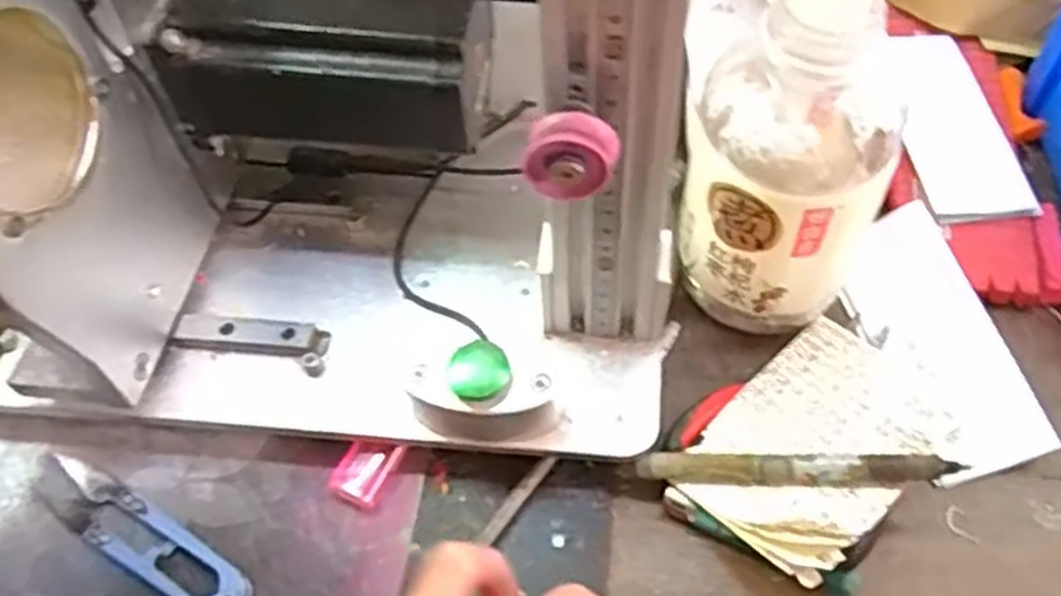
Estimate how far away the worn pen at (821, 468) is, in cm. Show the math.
Edge pixels: (635, 464), (967, 468)
True span across the view ≈ 12.4 cm
Apparent span = sqrt((967 - 635)^2 + (468 - 464)^2) = 332 px
Focal length ≈ 880 px
Distance from the camera = focal length * true span / apparent span = 880 * 12.4 / 332 = 32.9 cm
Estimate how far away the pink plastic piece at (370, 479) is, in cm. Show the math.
Edge pixels: (399, 444), (361, 509)
True span across the view ≈ 3.0 cm
Apparent span = sqrt((399 - 361)^2 + (509 - 444)^2) = 75 px
Distance from the camera = focal length * true span / apparent span = 880 * 3.0 / 75 = 35.2 cm
